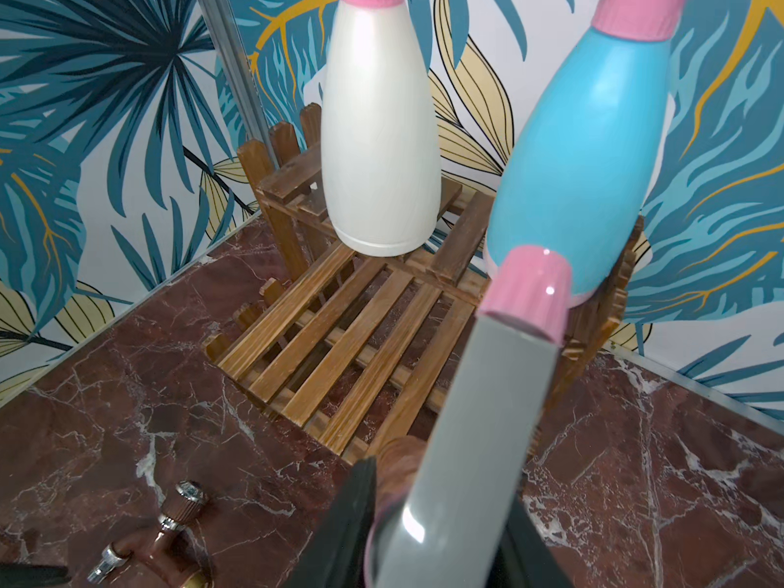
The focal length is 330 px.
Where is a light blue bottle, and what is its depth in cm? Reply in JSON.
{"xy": [578, 152], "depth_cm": 15.3}
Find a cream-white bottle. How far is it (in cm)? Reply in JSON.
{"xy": [379, 142], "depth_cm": 18.5}
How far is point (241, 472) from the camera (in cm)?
40.1
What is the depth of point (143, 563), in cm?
33.9
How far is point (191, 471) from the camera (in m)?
0.400
